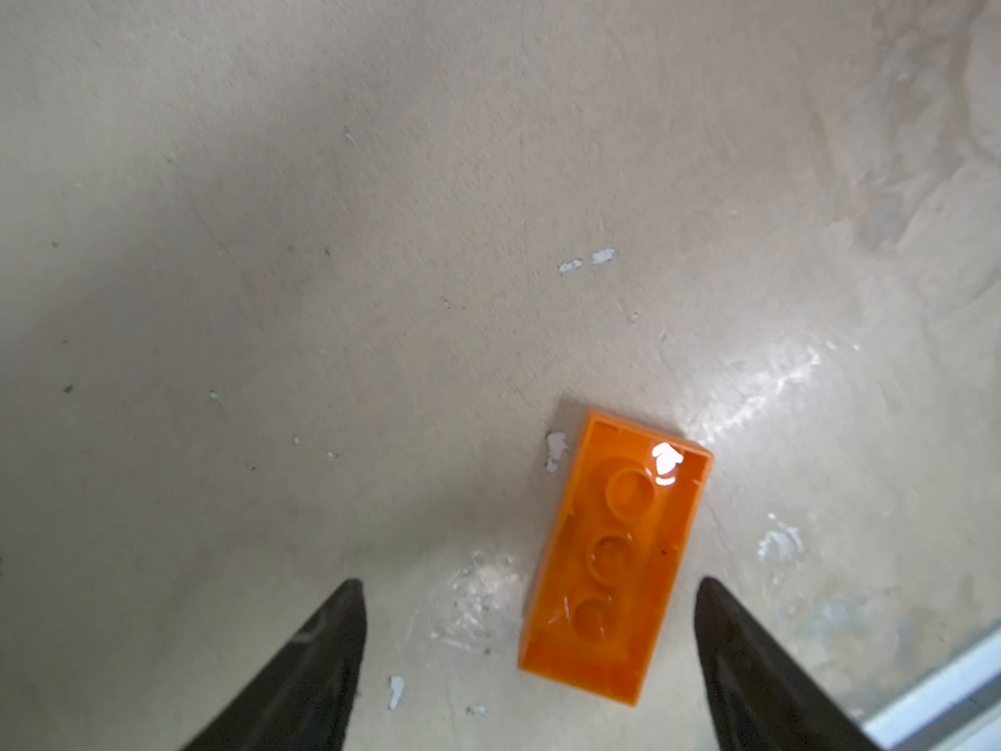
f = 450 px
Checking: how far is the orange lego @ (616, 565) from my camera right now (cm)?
11 centimeters
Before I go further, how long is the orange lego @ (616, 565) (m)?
0.06 meters
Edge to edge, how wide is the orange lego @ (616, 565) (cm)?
3 centimeters
